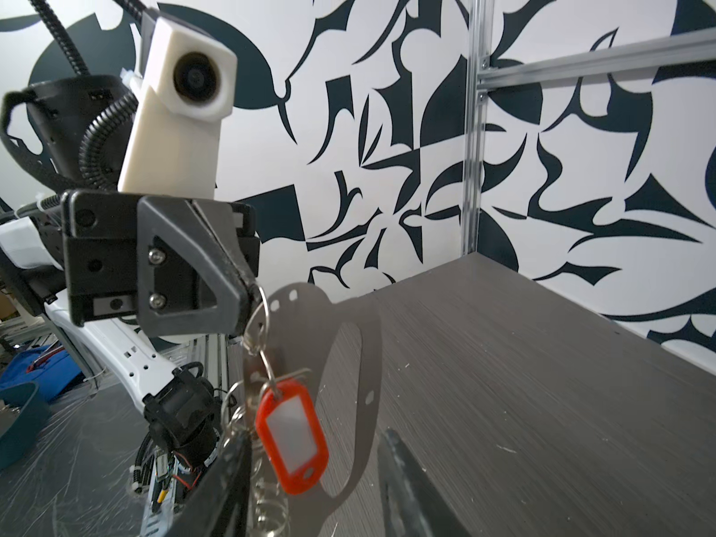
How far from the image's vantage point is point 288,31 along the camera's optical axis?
0.562 metres

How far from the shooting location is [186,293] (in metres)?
0.146

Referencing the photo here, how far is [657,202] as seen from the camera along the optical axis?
1.824 ft

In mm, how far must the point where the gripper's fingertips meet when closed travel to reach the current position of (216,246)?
83

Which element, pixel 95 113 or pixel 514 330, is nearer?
pixel 95 113

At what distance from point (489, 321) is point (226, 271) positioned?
640mm

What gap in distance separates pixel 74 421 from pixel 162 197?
0.689 meters

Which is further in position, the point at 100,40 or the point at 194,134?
the point at 100,40

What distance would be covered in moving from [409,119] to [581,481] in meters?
0.681

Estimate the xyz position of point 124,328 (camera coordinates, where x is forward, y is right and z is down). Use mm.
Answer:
(391, -338, 81)

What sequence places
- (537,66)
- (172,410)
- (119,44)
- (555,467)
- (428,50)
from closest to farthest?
(172,410), (555,467), (119,44), (537,66), (428,50)

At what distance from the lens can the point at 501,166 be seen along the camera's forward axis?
792 mm

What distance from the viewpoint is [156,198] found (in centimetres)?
13.2

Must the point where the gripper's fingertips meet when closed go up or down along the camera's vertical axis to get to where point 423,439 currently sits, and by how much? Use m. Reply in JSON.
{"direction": "down", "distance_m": 0.186}

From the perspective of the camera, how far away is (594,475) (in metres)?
0.412

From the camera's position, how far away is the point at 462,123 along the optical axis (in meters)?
0.806

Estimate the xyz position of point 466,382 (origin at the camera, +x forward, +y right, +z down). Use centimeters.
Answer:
(53.9, 17.8, 18.2)

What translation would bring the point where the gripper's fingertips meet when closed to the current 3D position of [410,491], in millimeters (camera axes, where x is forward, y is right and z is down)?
(-27, 25, -7)

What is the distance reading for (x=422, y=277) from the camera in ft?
2.713

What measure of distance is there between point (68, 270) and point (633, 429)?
634 mm

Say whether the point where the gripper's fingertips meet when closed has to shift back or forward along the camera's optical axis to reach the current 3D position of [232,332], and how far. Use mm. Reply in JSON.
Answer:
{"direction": "forward", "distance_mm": 19}

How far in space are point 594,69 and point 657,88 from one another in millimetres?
85

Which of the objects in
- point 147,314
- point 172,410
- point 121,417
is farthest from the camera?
point 121,417

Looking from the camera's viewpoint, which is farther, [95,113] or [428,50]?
[428,50]

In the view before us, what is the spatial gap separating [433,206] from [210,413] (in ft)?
2.341

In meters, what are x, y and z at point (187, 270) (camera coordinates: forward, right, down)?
(0.143, -0.088, 0.001)

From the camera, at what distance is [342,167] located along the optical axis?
70.9 cm
